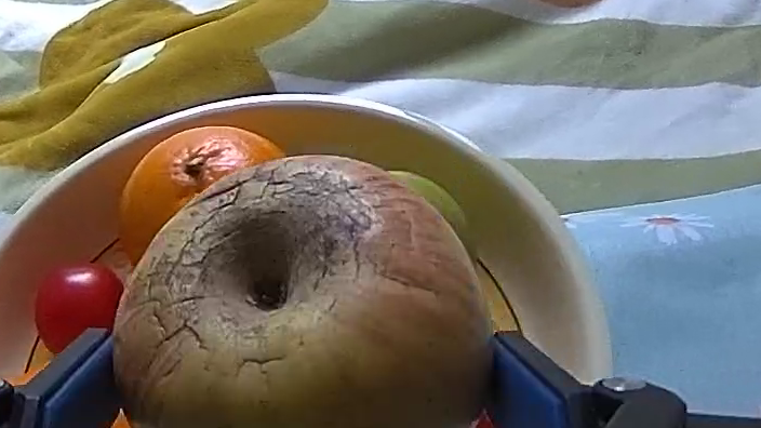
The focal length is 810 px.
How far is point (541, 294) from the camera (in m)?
0.232
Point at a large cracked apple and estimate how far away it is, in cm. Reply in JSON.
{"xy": [301, 334], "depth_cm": 11.2}
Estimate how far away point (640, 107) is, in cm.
54.2
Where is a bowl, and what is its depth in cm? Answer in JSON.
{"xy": [535, 275], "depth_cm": 23.6}
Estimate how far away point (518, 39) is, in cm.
60.3
